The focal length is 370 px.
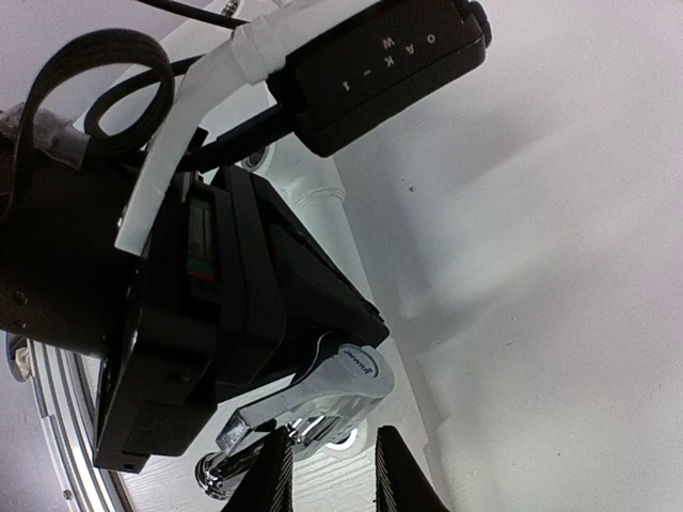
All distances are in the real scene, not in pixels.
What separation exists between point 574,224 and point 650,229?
5.6cm

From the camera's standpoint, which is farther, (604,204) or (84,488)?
(84,488)

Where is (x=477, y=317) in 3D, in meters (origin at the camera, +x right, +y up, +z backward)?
(0.083, -0.035, -0.199)

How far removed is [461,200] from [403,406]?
128 mm

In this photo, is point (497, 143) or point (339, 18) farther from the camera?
point (497, 143)

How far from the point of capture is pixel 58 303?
2.68 inches

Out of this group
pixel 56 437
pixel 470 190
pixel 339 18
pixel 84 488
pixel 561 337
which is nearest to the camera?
pixel 339 18

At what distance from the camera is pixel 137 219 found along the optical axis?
0.239 ft

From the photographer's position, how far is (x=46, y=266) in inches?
2.54

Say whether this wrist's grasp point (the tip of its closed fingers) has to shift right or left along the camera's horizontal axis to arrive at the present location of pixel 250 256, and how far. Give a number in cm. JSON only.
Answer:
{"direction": "left", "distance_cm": 2.1}

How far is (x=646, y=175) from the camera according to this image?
6.99 inches

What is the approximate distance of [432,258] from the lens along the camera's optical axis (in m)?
0.215

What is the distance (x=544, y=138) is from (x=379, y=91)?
0.193 m

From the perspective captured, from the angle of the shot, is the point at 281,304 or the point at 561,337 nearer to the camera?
the point at 281,304

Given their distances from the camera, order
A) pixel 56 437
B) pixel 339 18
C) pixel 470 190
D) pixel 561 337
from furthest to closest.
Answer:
pixel 56 437
pixel 470 190
pixel 561 337
pixel 339 18

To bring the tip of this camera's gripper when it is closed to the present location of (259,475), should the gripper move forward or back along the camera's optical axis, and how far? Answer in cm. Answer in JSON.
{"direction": "back", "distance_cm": 2.3}

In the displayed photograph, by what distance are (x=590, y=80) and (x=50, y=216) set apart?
0.309 metres

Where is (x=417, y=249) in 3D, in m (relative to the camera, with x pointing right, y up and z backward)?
(0.051, 0.005, -0.219)

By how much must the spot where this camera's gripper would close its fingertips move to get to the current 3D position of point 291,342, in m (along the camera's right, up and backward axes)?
(-0.015, 0.024, -0.018)

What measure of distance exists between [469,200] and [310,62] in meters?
0.174

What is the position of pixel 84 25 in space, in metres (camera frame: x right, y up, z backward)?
(-0.291, 0.271, -0.301)

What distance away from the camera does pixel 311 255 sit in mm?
111

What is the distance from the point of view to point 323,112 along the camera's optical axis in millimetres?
71

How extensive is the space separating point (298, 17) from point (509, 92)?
21.5cm

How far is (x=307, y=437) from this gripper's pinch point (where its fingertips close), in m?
0.037

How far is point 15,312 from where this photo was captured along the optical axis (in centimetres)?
6.4

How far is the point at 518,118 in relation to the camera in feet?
0.704
